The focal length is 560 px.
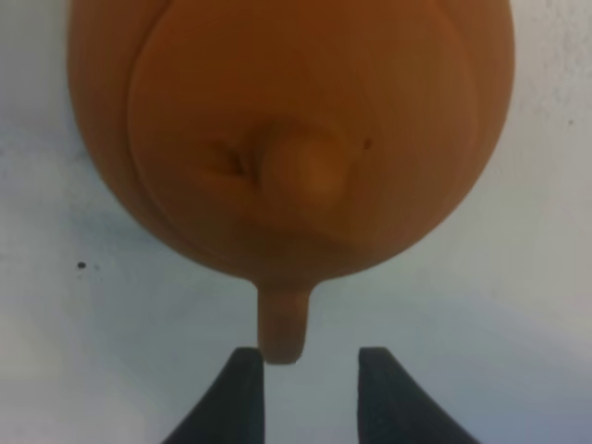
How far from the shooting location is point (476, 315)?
0.760 ft

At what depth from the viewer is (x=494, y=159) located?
0.632 ft

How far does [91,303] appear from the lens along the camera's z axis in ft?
0.700

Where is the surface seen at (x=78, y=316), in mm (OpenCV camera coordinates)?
(-85, 35, 216)

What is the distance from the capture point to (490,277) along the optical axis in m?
0.221

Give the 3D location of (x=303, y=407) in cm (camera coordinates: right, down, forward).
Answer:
(0.1, 8.2, 25.5)

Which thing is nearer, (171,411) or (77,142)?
(77,142)

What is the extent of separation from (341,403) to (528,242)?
0.109 m

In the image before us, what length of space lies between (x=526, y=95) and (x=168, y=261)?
134 millimetres

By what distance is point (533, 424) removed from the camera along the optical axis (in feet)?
0.893

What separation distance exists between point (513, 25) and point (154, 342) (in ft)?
0.564

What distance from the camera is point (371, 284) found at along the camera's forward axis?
0.219m

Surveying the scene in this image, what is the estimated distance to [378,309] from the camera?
0.226 m

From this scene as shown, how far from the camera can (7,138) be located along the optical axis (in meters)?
0.175

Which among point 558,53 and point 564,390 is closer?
point 558,53

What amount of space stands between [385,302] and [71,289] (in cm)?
12.0

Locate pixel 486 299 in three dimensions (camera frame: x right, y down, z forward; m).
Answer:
(0.074, 0.030, 0.227)

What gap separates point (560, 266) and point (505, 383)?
0.216 ft

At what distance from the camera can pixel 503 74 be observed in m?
0.174
